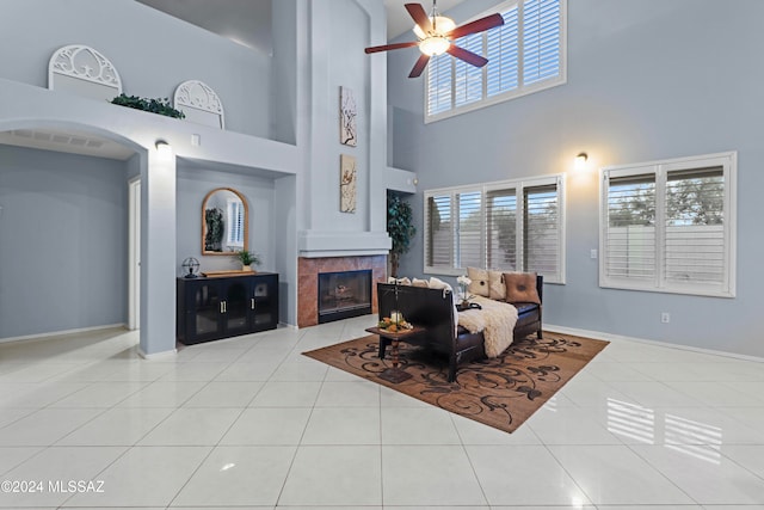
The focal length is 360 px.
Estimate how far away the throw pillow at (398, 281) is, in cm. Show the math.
Edge pixels: (387, 280), (411, 281)
Physical size ≈ 27.5 cm
Apparent size = √((411 - 387)² + (281 - 280)²) = 24 px
Distance = focal length × physical size / apparent size = 360 × 27.5 / 24 = 412.5 cm
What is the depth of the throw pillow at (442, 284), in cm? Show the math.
Edge pixels: (428, 284), (452, 287)
Physical size ≈ 25.5 cm
Apparent size = √((452 - 428)² + (287 - 284)²) = 24 px
Distance = focal length × physical size / apparent size = 360 × 25.5 / 24 = 382.5 cm
